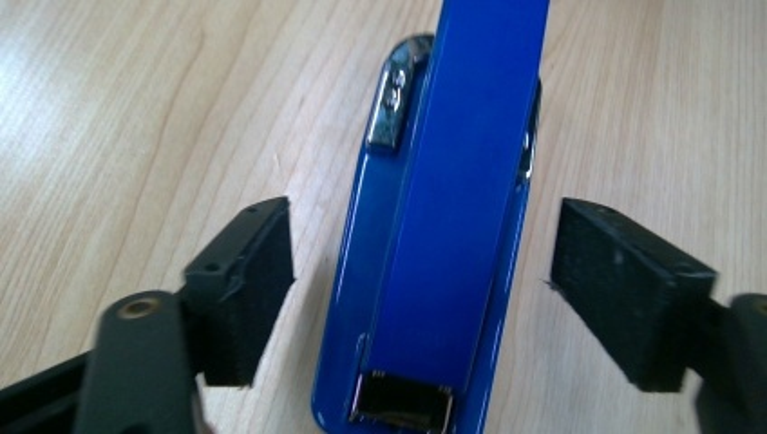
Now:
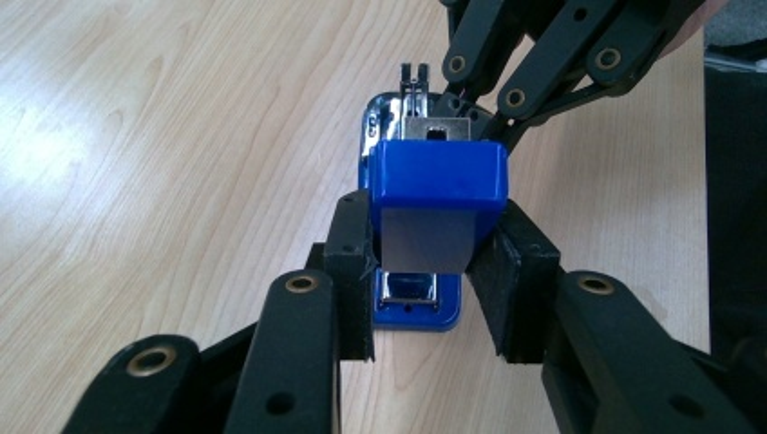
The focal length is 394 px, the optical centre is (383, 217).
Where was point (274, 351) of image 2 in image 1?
on the gripper
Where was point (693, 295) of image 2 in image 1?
out of view
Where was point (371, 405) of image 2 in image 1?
out of view
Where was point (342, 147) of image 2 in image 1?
[315, 141]
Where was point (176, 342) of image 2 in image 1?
on the gripper
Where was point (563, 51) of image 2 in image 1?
moved
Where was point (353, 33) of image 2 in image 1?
out of view
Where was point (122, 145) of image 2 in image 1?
out of view
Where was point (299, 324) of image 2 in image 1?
on the gripper
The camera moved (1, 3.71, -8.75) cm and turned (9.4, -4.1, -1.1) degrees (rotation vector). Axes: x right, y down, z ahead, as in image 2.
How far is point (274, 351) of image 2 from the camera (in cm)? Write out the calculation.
Same point in image 1: it moves with the camera, so can't triangulate
Depth ≈ 5.8 cm
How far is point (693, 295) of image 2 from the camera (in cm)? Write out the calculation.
Same point in image 1: out of view, so can't triangulate
Depth ≈ 18.6 cm
